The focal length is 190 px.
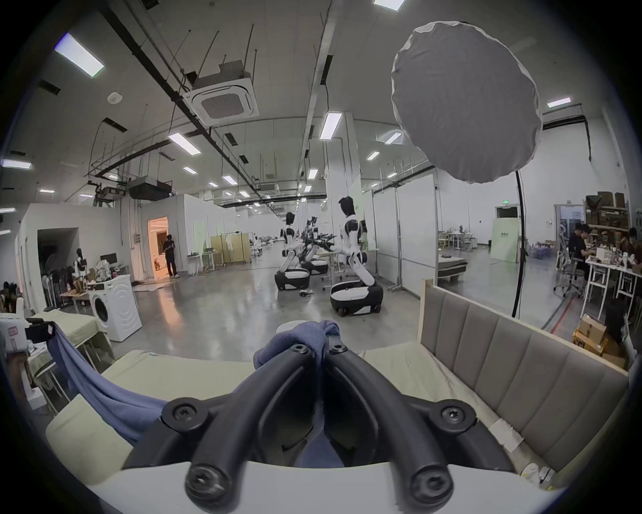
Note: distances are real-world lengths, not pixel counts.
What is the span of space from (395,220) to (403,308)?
156.8 cm

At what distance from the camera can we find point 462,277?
3522 millimetres

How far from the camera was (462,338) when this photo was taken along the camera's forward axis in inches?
24.40

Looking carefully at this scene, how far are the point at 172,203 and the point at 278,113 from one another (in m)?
4.980

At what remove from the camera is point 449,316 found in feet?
2.380

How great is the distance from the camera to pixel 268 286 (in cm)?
425.6

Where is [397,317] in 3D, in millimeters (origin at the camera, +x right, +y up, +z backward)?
(979, -768, -2226)

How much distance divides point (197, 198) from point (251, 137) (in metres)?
3.278

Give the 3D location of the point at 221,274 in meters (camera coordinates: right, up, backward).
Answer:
(-3.399, -0.577, -5.894)

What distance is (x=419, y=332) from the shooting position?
98.3 centimetres

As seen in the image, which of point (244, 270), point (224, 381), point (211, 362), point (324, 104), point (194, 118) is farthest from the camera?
point (244, 270)

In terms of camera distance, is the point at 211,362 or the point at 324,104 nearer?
the point at 211,362

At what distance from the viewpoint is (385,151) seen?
7.822 meters

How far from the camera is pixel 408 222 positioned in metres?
2.783

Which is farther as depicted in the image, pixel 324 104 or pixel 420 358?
pixel 324 104

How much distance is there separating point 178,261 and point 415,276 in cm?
741.5

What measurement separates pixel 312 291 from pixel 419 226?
7.371 feet

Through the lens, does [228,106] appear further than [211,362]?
Yes

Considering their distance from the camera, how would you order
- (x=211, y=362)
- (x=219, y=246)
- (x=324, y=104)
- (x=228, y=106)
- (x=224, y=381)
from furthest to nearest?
(x=219, y=246) > (x=324, y=104) > (x=228, y=106) > (x=211, y=362) > (x=224, y=381)

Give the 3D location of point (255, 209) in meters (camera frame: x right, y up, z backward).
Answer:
(-2.770, 2.012, -7.557)

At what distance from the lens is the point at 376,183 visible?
9.512 meters

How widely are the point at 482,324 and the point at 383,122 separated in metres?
7.539

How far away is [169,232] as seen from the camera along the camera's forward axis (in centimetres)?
560.3
